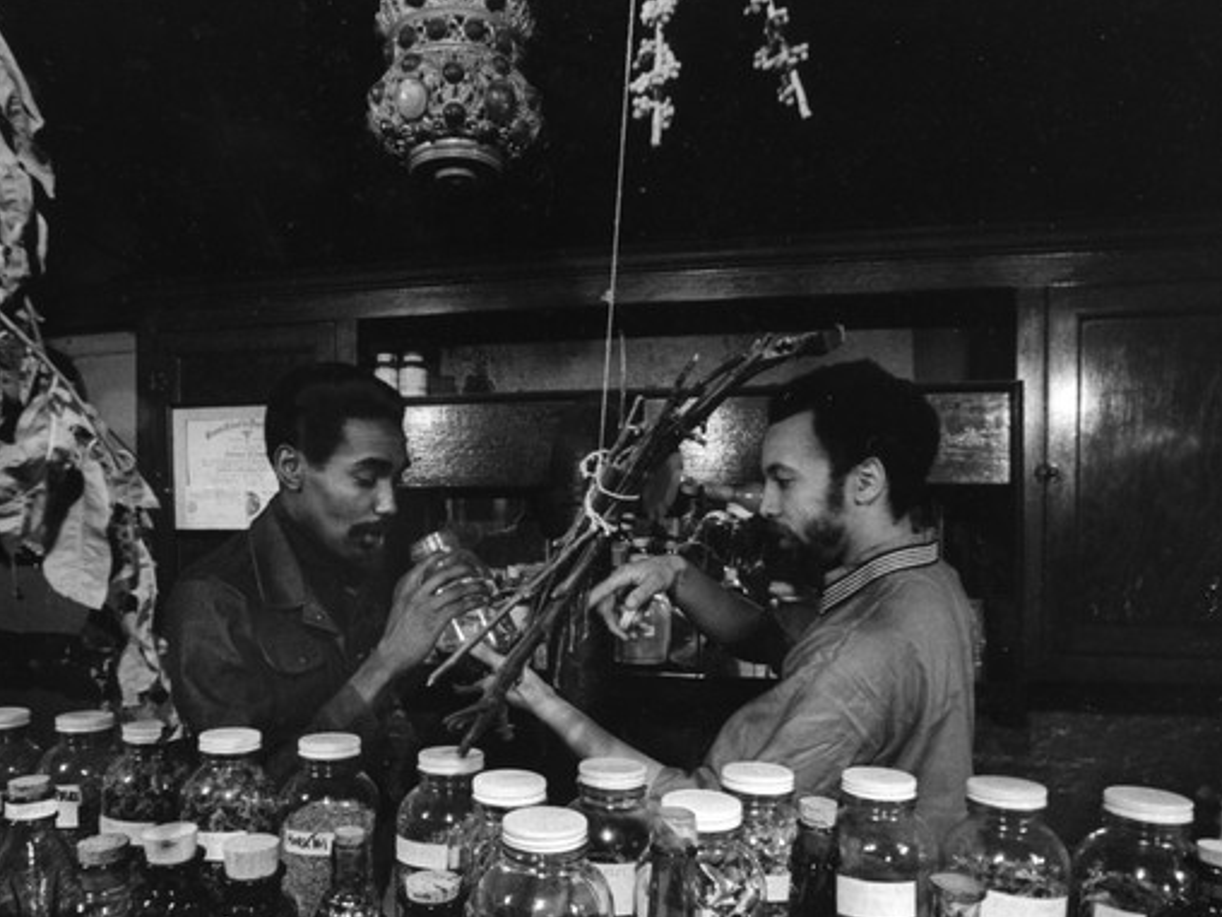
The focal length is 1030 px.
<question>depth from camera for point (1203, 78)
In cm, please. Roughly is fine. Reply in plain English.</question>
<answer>It's about 139 cm away.</answer>
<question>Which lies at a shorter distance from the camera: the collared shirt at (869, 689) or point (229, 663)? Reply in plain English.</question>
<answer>The collared shirt at (869, 689), it seems.</answer>
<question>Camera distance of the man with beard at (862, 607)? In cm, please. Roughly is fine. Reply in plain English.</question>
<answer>Estimated at 133 cm.</answer>
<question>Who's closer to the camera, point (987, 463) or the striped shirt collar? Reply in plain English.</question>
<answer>The striped shirt collar, I think.</answer>
